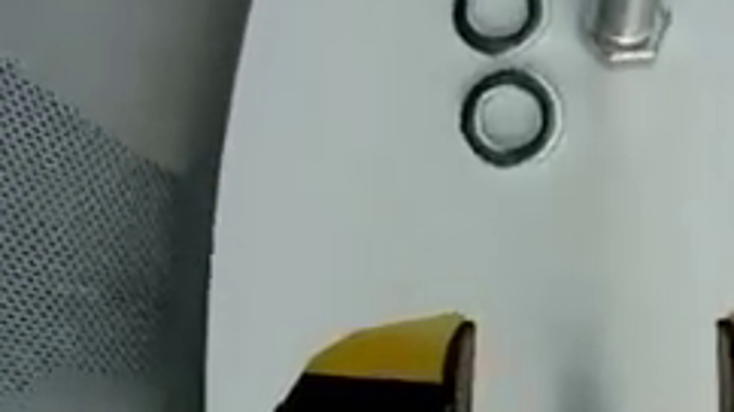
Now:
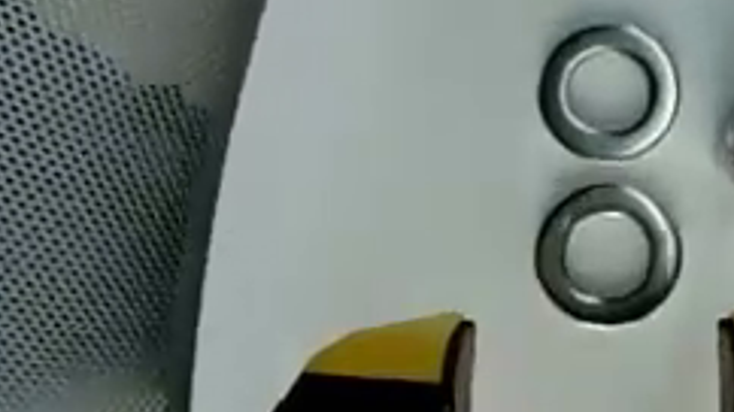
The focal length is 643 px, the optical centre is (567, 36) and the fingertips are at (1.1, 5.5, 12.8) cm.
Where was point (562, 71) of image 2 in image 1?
[468, 0]
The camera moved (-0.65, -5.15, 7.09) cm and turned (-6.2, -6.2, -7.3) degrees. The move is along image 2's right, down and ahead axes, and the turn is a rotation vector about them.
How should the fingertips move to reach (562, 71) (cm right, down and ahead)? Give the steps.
Match in image 1: (468, 0)
Lens distortion: small
Without the rotation = (468, 0) rotated by (6.2, 6.2, 7.3) degrees = (547, -78)
Parallax in y = -78 - 71 = -149 px
Pixels from centre = -78 - 36 = -114 px
Depth = (focal length · move down - pixels from centre · move ahead) / parallax = (643 · (-5.15) - (-114) · 7.09) / (-149) = (-3311.45 - (-808.26)) / (-149) = -2503.19 / (-149) = 16.8 cm
Right of the camera = (x - centre x) · depth / focal length = (562 - 567) · 16.8 / 643 = -0.1 cm
Down from the camera = (y - centre y) · depth / focal length = (71 - 36) · 16.8 / 643 = 0.9 cm
Offset = (right, down, depth) - fingertips = (-0.1, 0.9, 16.8) - (1.1, 5.5, 12.8) = (-1.2, -4.6, 4.0) cm
Between the fingers? no
